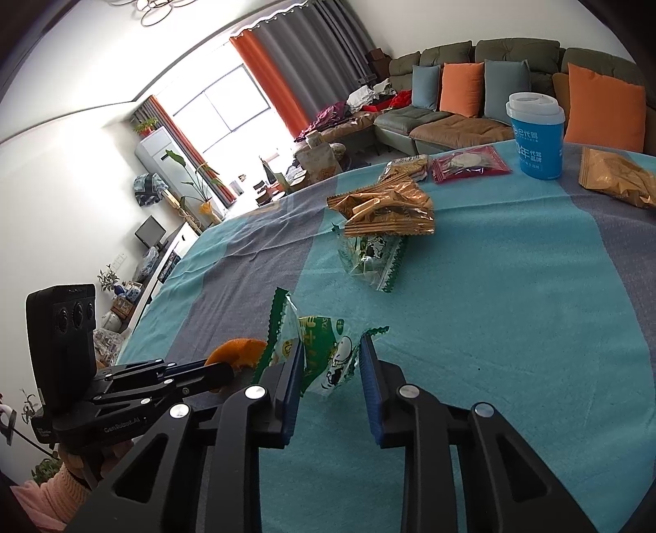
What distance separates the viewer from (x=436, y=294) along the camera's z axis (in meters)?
0.14

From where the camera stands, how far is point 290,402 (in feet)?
0.24

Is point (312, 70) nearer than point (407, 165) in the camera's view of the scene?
No

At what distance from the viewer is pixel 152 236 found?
7.378 feet

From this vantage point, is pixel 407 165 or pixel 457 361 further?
pixel 407 165

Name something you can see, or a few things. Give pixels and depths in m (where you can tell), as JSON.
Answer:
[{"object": "blue cup", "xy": [536, 135]}, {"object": "green-edged wrapper", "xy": [324, 353], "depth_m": 0.109}]

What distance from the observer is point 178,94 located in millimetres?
2354

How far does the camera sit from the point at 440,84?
1.21m

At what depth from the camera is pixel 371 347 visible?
0.332 ft

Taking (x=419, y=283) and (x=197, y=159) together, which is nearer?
(x=419, y=283)

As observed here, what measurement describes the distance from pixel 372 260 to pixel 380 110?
2281 mm

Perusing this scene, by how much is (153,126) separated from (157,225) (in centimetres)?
146.9

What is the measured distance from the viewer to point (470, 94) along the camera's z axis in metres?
0.95

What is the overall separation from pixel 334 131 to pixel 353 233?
212.3 centimetres

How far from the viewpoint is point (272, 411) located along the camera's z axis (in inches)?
2.60

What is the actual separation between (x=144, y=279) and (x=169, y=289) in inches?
83.45

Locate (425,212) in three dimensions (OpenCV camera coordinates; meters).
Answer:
(0.061, -0.046, 0.153)

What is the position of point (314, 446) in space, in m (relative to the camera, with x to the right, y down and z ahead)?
(-0.010, 0.090, 0.118)
